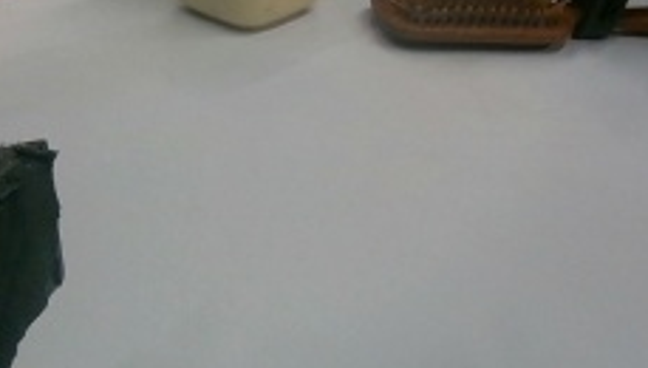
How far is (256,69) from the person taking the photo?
35.7cm

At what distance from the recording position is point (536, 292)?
22.8cm

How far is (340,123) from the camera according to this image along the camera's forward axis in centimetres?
31.4

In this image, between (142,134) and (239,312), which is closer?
(239,312)

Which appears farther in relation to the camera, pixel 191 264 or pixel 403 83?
pixel 403 83

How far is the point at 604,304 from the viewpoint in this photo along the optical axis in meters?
0.226

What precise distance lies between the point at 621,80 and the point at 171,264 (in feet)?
0.973

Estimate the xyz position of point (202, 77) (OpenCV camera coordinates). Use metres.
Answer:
(-0.069, -0.060, 0.344)

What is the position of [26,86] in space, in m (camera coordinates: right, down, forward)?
(-0.160, -0.053, 0.323)

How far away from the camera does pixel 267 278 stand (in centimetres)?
22.4

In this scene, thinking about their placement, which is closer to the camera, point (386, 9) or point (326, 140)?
point (326, 140)

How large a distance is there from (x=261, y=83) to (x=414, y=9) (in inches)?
4.66

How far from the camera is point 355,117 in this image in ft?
1.046

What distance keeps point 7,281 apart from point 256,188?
0.190 metres

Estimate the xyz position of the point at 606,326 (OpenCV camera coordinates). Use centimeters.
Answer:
(9.7, 4.9, 21.8)

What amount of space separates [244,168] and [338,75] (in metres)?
0.108

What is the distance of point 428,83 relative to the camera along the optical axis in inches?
14.00

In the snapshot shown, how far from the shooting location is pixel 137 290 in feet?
0.703

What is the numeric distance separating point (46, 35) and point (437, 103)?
245 millimetres

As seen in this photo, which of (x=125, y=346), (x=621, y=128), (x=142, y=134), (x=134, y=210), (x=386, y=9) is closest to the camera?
(x=125, y=346)

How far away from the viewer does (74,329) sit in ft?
0.651

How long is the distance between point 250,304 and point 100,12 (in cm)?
28.3

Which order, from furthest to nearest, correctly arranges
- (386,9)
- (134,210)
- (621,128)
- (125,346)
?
(386,9)
(621,128)
(134,210)
(125,346)
